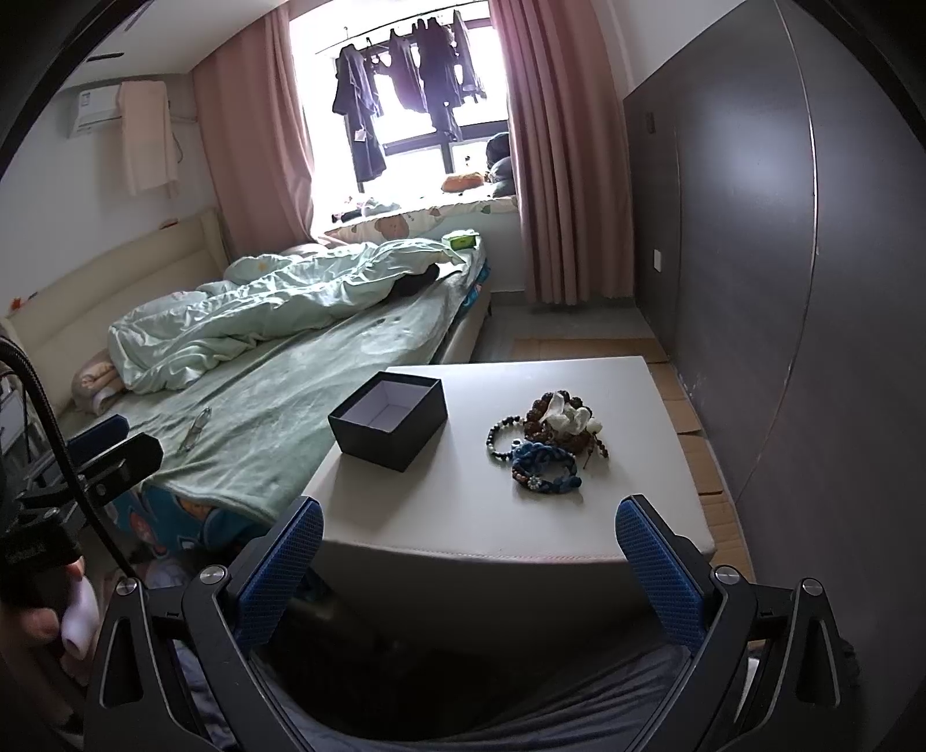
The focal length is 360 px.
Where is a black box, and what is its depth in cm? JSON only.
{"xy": [364, 434], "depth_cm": 39.5}
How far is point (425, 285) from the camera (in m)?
1.06
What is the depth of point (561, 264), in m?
1.71
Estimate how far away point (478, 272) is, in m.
1.52
